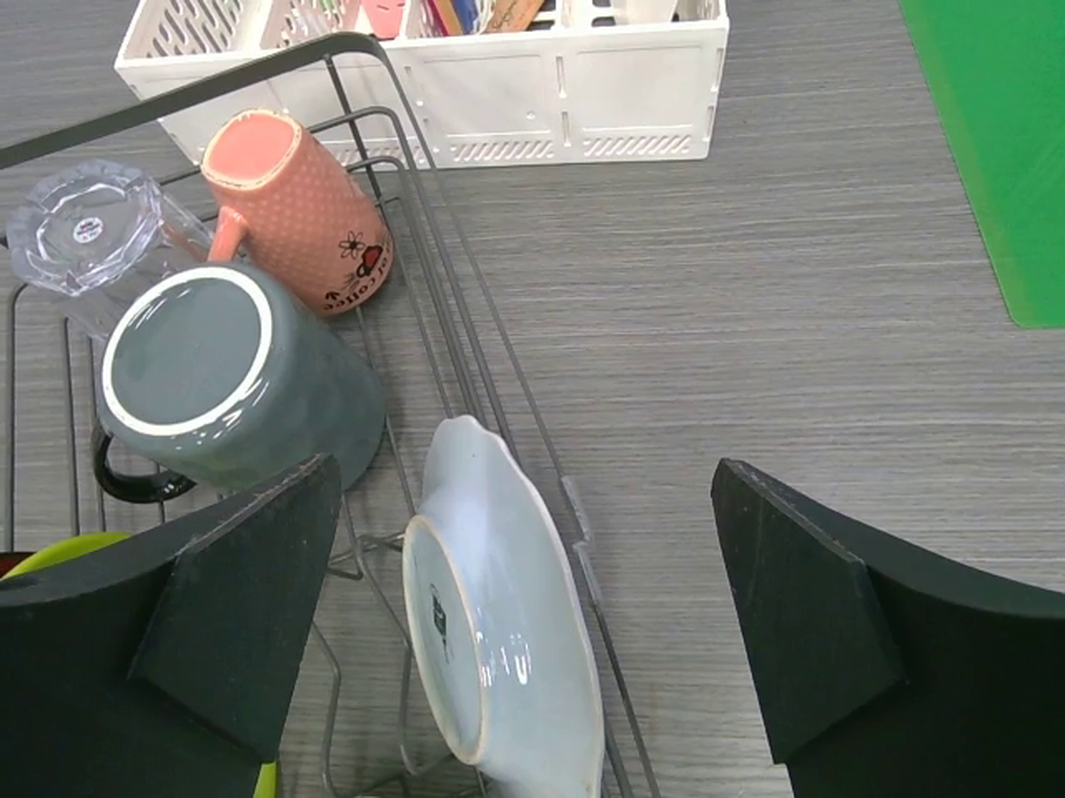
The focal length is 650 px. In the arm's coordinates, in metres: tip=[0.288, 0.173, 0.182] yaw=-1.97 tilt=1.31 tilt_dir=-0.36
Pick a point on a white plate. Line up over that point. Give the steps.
White plate: at (500, 632)
Spot straight below the gripper: (543, 513)
Error right in the picture: about -0.015 m
Error up in the picture: about -0.029 m
Picture right, in the arm's axes = (cos(yaw), sin(yaw)) = (cos(-1.97), sin(-1.97)) = (-0.389, -0.921)
Picture up, in the arm's axes = (-sin(yaw), cos(yaw)) = (0.921, -0.389)
Move = error right * picture right + error up * picture up = -0.015 * (-0.389, -0.921) + (-0.029) * (0.921, -0.389) = (-0.021, 0.025) m
Goal = tip + move = (0.288, 0.173) + (-0.021, 0.025) = (0.267, 0.198) m
Distance to move = sqrt((-0.021)^2 + 0.025^2) = 0.033 m
Already lined up (within 0.02 m)? 0.033 >= 0.02, so no
